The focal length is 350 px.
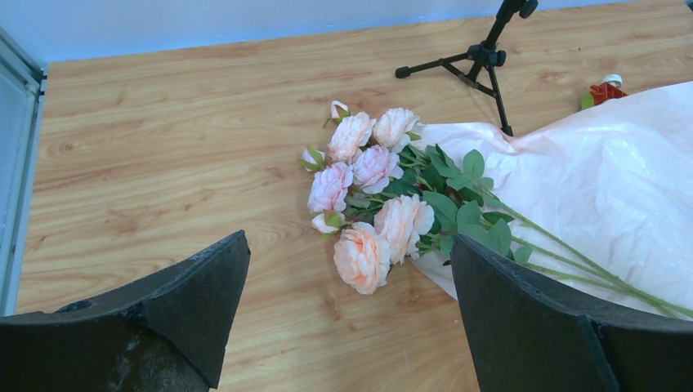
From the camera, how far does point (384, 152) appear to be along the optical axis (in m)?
0.41

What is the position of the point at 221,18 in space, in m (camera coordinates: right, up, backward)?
(-0.193, 0.265, -0.512)

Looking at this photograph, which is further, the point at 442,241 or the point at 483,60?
the point at 483,60

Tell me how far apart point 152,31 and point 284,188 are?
1.022ft

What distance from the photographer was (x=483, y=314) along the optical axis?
0.11m

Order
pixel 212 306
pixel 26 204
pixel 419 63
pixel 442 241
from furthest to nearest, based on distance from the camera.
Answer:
1. pixel 419 63
2. pixel 26 204
3. pixel 442 241
4. pixel 212 306

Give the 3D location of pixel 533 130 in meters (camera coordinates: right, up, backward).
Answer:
(0.264, 0.101, -0.514)

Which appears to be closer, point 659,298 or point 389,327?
point 389,327

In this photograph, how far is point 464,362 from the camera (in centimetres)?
37.4

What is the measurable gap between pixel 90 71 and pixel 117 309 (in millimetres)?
579

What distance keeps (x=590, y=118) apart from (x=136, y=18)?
63.7 cm

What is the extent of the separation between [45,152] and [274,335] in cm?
37.4

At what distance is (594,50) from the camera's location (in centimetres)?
59.7

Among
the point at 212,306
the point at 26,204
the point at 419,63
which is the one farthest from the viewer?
the point at 419,63

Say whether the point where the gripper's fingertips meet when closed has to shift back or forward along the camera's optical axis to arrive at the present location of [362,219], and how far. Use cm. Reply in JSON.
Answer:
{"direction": "forward", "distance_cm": 24.4}

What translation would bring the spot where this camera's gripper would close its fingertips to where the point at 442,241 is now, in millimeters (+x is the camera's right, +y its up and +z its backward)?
(97, -27, -226)

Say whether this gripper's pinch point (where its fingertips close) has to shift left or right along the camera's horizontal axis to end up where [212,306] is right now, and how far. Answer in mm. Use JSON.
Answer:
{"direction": "left", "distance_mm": 42}

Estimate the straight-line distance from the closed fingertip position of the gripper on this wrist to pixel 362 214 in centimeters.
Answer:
24.6

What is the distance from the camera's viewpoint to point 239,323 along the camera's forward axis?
37.4 centimetres

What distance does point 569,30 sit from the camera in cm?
61.4

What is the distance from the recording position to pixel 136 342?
7.0cm

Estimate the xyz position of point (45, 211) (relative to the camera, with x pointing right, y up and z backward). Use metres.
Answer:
(-0.361, -0.014, -0.409)

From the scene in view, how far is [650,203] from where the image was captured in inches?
18.56

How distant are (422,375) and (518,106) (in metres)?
0.40

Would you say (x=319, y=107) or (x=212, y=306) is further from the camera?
(x=319, y=107)

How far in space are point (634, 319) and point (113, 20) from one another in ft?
2.04

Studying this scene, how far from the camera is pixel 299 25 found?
55.1cm
